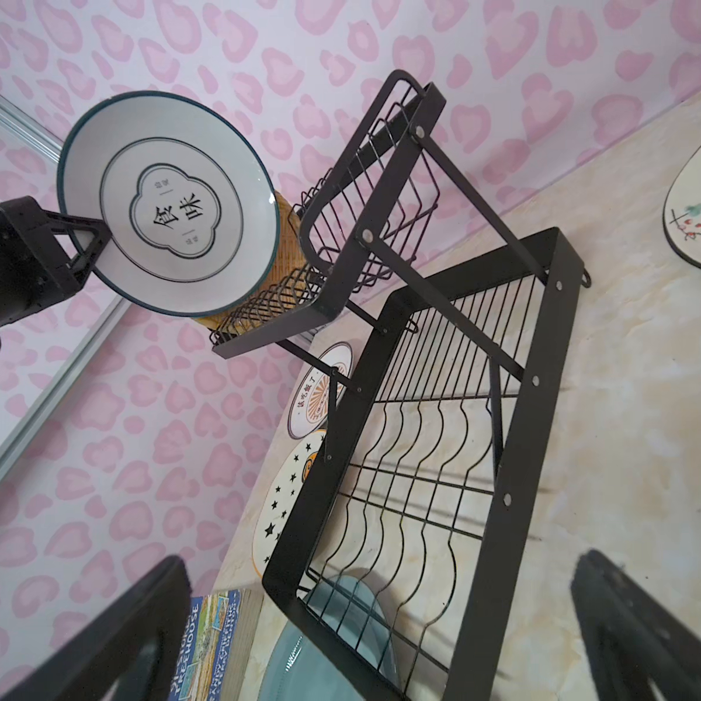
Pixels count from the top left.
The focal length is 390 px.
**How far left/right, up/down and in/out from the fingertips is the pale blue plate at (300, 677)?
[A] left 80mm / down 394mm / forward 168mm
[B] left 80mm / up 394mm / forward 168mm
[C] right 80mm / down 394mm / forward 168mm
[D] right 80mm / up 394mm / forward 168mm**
A

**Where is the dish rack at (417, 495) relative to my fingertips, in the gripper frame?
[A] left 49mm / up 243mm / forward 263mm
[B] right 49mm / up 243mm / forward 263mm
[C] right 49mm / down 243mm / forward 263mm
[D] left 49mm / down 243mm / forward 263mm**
C

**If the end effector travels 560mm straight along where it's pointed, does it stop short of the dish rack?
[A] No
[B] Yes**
A

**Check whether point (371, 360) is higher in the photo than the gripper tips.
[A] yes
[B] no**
A

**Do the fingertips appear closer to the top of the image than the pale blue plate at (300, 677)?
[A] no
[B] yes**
B

